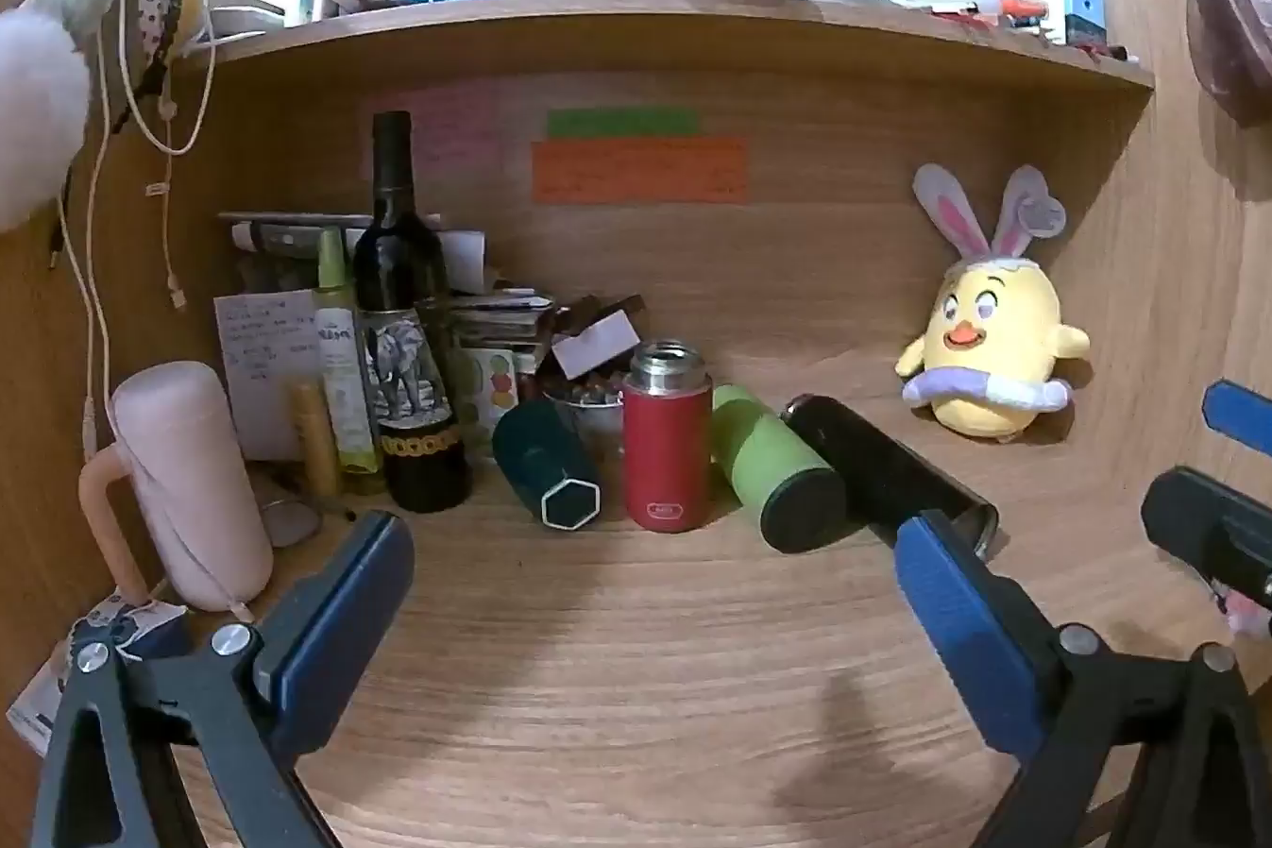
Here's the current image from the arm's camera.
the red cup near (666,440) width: 6 centimeters
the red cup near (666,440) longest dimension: 13 centimeters
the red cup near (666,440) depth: 38 centimeters
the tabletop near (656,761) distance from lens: 22 centimeters
